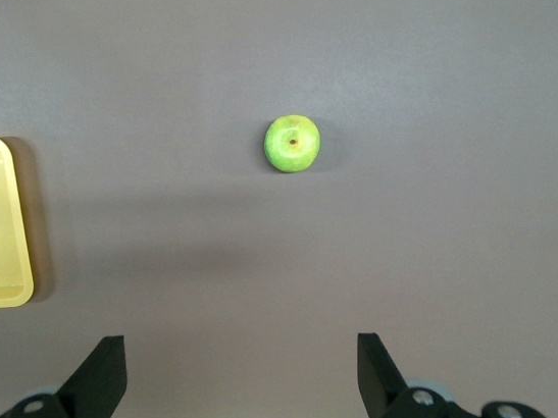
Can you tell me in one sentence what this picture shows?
A green apple sits on a plain grey surface, with part of a yellow tray-like object at the left edge and two black gripper fingers at the bottom.
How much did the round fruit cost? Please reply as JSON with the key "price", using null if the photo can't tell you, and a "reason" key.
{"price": null, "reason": "The photo doesn't show what the fruit cost."}
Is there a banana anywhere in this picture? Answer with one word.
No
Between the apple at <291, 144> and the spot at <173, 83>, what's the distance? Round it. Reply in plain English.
The distance is about 20 centimeters.
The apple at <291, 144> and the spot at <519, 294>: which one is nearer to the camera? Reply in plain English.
The apple at <291, 144> is in front.
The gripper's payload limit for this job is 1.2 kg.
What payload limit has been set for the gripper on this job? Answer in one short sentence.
The payload limit is 1.2 kg.
